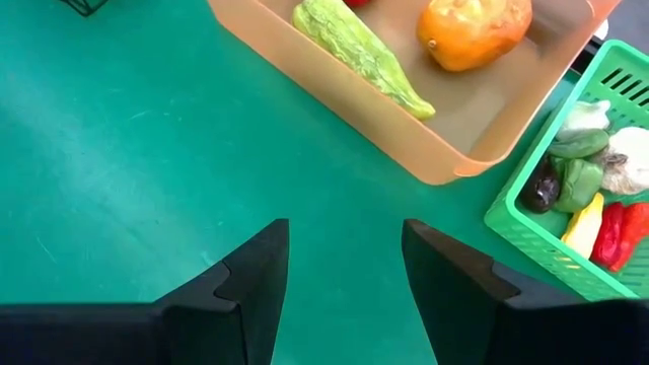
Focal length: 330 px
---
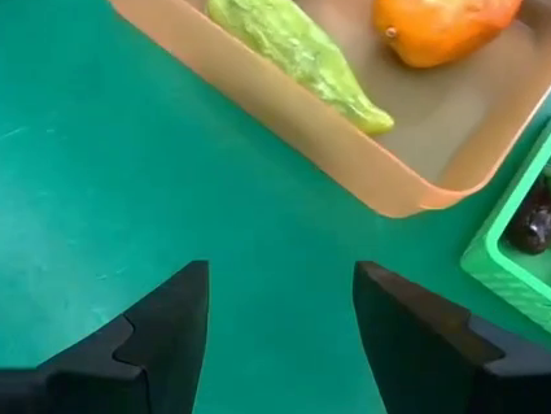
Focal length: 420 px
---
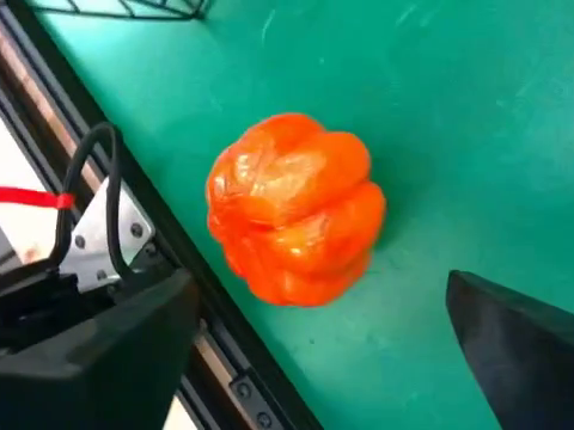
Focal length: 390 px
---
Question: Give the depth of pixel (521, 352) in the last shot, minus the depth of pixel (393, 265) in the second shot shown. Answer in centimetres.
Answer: -15.3

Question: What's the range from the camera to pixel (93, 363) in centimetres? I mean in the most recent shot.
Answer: 6.0

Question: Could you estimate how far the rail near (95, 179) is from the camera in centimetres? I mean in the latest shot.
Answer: 26.4

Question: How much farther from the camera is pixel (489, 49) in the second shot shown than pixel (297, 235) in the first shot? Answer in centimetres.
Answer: 5.4

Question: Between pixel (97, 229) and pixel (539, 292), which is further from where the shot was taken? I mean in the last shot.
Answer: pixel (97, 229)

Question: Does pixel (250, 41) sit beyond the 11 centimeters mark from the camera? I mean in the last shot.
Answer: Yep

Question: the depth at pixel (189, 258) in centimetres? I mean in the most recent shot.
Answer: 24.5

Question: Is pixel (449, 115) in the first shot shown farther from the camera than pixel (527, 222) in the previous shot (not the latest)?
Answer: Yep

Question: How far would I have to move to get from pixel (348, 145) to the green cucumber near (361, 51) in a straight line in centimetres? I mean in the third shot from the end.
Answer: 6.6

